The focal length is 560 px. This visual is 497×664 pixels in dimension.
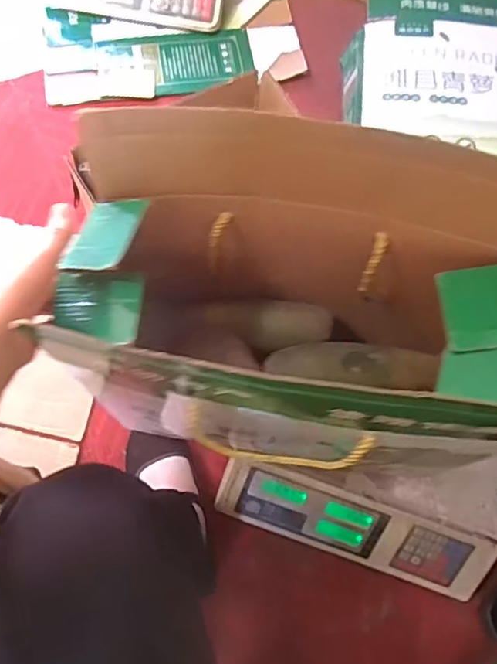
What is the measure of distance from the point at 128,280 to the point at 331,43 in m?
0.807

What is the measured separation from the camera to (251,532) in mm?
728

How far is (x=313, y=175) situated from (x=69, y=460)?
0.511 metres

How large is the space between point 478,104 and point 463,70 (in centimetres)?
6.3

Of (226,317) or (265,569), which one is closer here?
(226,317)

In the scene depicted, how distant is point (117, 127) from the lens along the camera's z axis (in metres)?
0.383

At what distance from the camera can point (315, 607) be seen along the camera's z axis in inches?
28.65

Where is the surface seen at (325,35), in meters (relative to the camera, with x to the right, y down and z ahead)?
(0.137, -0.541, 1.038)

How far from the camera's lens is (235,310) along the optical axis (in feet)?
1.948

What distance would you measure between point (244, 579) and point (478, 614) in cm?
29.6

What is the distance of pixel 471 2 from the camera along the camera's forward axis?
909mm

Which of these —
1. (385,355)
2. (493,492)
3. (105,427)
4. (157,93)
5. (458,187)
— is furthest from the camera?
(157,93)

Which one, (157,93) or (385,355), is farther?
(157,93)

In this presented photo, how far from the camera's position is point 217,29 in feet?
3.348

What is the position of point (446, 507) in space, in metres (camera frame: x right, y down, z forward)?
(0.230, 0.206, 0.687)

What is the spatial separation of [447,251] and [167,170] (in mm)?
234

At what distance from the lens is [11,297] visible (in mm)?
346

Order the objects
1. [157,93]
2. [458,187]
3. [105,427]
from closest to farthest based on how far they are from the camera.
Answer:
1. [458,187]
2. [105,427]
3. [157,93]

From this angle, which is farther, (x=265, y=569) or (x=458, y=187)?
(x=265, y=569)

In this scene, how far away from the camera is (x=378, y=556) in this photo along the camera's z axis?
730 millimetres

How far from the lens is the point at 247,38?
1026 mm

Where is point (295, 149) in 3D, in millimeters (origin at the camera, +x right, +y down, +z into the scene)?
(32, -131, 407)

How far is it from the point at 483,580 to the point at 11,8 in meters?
1.238
